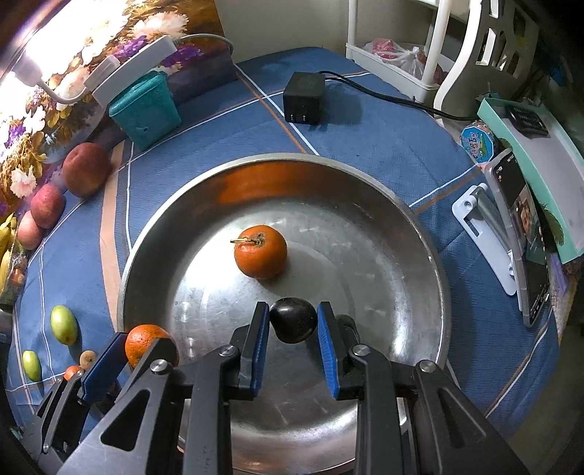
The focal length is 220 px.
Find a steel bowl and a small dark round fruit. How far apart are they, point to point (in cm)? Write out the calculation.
Steel bowl: at (360, 253), depth: about 16.4 cm
Small dark round fruit: at (292, 317), depth: about 11.6 cm
Gap in the image plane: about 6.1 cm
Depth gap = 16.4 - 11.6 = 4.8 cm
Straight-line distance = sqrt(gap in the image plane^2 + depth gap^2) = sqrt(6.1^2 + 4.8^2) = 7.8 cm
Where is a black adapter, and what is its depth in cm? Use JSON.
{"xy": [303, 96], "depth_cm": 18.3}
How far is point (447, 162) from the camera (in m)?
0.191
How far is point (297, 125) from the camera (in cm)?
21.7
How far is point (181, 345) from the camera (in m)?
0.150
